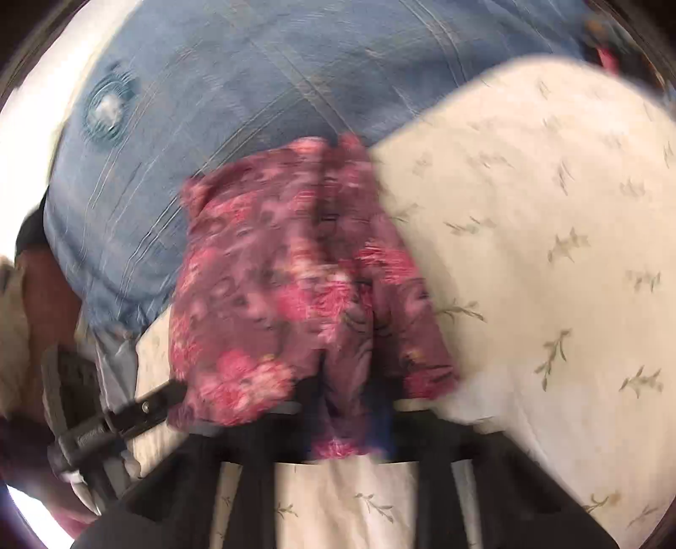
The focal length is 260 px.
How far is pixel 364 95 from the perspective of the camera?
0.212m

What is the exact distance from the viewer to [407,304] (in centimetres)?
12.3

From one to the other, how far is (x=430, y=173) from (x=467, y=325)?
4.60 inches

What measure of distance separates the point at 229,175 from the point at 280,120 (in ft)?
0.275

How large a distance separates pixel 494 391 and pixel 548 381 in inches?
1.13

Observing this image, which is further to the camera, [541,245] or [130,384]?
[130,384]

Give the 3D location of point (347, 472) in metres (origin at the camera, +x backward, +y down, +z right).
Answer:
(-0.116, 0.101, 0.003)

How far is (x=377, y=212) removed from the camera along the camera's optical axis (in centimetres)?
16.5

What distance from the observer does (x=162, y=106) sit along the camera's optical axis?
8.22 inches

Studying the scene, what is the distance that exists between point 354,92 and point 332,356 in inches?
9.89

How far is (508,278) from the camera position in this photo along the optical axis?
0.386ft

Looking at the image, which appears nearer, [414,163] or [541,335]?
[541,335]

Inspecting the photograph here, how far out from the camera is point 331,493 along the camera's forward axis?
0.114 m

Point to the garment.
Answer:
(275,275)

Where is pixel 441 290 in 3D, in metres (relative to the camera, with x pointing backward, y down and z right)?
(-0.136, 0.002, 0.055)

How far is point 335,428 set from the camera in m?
0.103

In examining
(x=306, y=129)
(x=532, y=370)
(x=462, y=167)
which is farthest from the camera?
(x=306, y=129)

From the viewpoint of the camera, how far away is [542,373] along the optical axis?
90 mm
